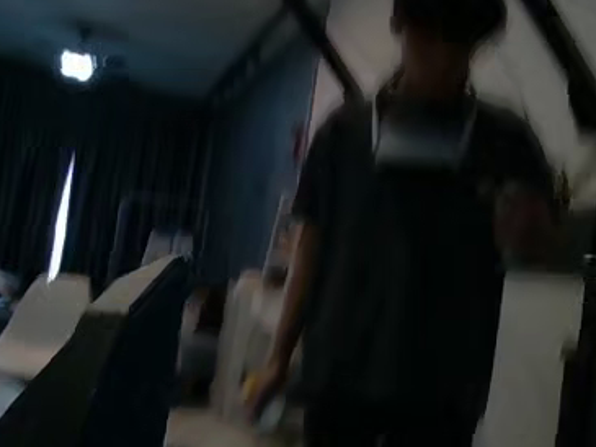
Prompt: I'd like to know which is nearer the camera: point (x=493, y=22) or point (x=345, y=137).
(A) point (x=493, y=22) (B) point (x=345, y=137)
Response: A

Prompt: Assess if point (x=524, y=139) is at a larger distance from the camera than point (x=325, y=227).
(A) Yes (B) No
Response: B

Prompt: Find the depth of point (x=306, y=217).
(A) 4.4 ft (B) 8.8 ft
Response: A

Prompt: Tell me the distance from the viewpoint to point (x=330, y=227).
(A) 1.0 ft (B) 4.3 ft (C) 2.1 ft (D) 0.5 ft
Response: B

Prompt: Let me know the depth of point (x=169, y=315).
(A) 2.5 ft (B) 0.3 ft (C) 0.6 ft (D) 1.3 ft
Response: B

Prompt: Straight-line distance, point (x=345, y=137) to point (x=330, y=227)?
(A) 0.3 ft (B) 0.6 ft
Response: B

